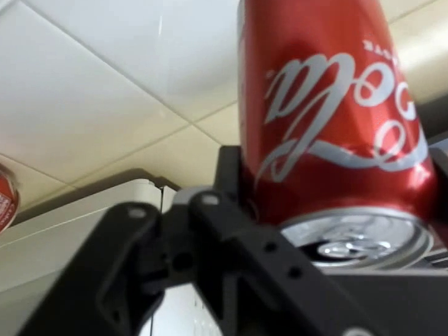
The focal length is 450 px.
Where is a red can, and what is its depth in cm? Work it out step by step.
Position in the image: (320, 52)
Opposite edges: (239, 132), (411, 98)
Span in pixels = √((411 − 239)² + (132 − 98)²) = 175 px
Real span ≈ 5.7 cm
Distance from the camera = focal length × real span ÷ span in pixels = 450 × 5.7 ÷ 175 = 14.7 cm
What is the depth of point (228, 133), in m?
0.371
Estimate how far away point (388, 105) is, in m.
0.138
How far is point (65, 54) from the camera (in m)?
0.295
